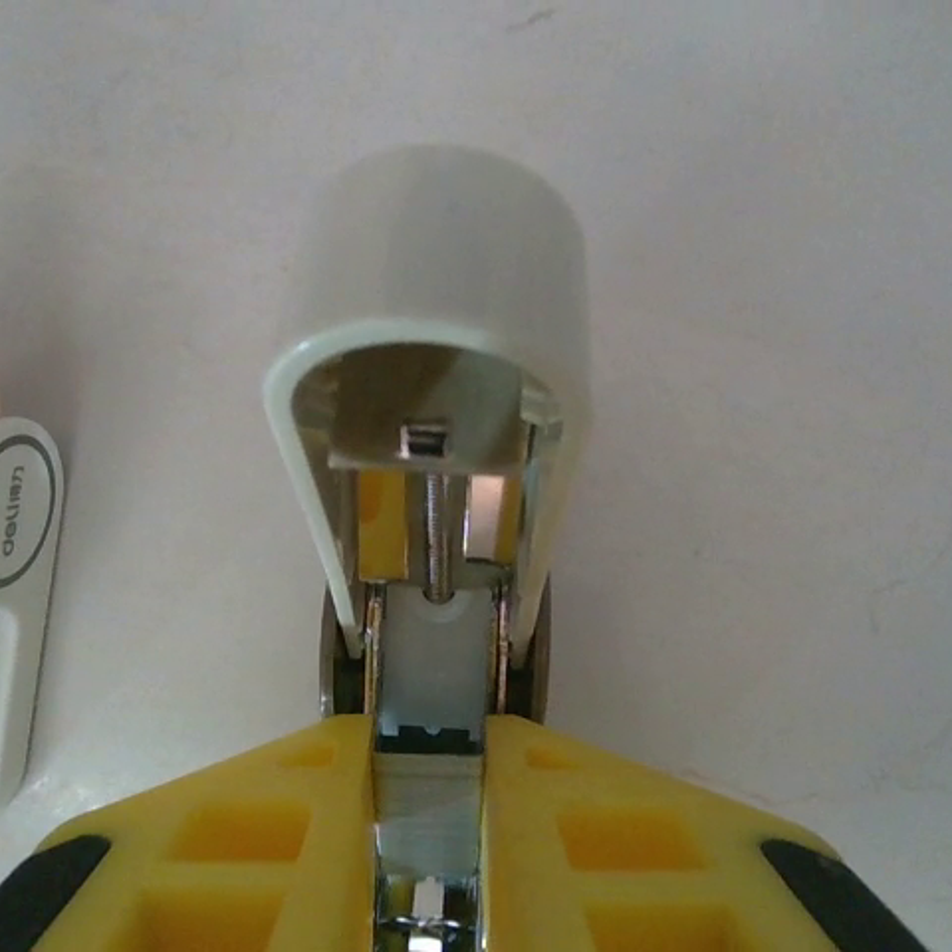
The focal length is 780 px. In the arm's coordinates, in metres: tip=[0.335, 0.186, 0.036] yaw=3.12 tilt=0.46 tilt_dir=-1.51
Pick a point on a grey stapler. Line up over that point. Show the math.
Grey stapler: at (435, 298)
Where the gripper would land: (431, 754)
Error right in the image ≈ 0.002 m
Error up in the image ≈ 0.045 m
Image right, in the arm's axes = (cos(yaw), sin(yaw)) = (cos(3.12), sin(3.12)) = (-1.000, 0.022)
Image up, in the arm's axes = (-sin(yaw), cos(yaw)) = (-0.022, -1.000)
Move = error right × image right + error up × image up = 0.002 × (-1.000, 0.022) + 0.045 × (-0.022, -1.000) = (-0.003, -0.045) m
Target = tip + move = (0.335, 0.186) + (-0.003, -0.045) = (0.332, 0.141) m
Length of the move = √((-0.003)² + (-0.045)²) = 0.045 m
Lined up before the move (within 0.02 m)? 0.045 ≥ 0.02, so no
